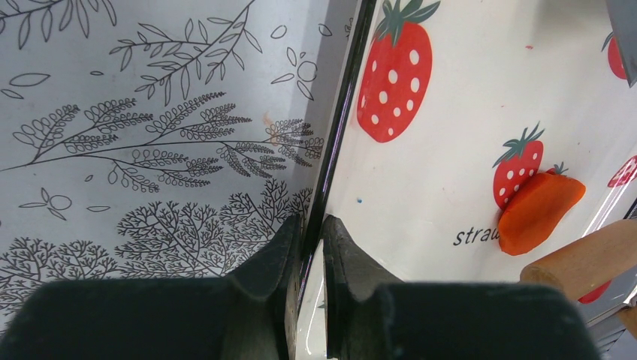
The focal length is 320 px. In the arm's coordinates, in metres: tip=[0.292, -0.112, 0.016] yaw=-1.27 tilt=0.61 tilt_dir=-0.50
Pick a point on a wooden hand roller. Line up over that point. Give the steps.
Wooden hand roller: pixel (598, 258)
Spot straight below the gripper: (315, 223)
Gap right in the picture ≈ 0.186 m
Gap up in the picture ≈ -0.056 m
Picture right, in the arm's axes = (cos(yaw), sin(yaw)) = (cos(-1.27), sin(-1.27)) = (0.296, -0.955)
Picture up, in the arm's axes = (-sin(yaw), cos(yaw)) = (0.955, 0.296)
Move = gap right * picture right + gap up * picture up = 0.186 * (0.296, -0.955) + (-0.056) * (0.955, 0.296) = (0.002, -0.194) m
New position = tip + move = (0.292, -0.112) + (0.002, -0.194) = (0.294, -0.306) m
Length of the move = sqrt(0.002^2 + (-0.194)^2) = 0.194 m
Lined up before moving (within 0.02 m)? 0.194 >= 0.02, so no
